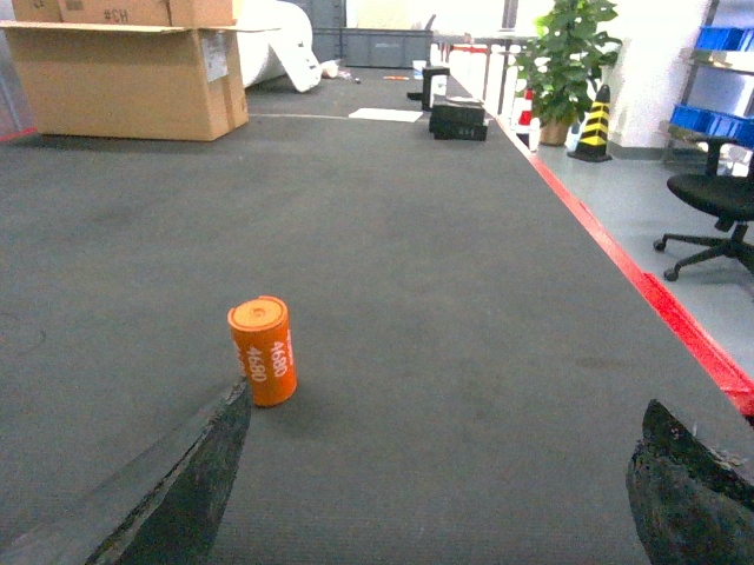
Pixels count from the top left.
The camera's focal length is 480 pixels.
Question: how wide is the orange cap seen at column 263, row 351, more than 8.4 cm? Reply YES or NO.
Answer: NO.

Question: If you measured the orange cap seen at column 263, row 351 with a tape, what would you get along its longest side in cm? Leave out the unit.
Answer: 9.0

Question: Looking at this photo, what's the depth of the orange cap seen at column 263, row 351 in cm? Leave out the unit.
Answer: 36.2

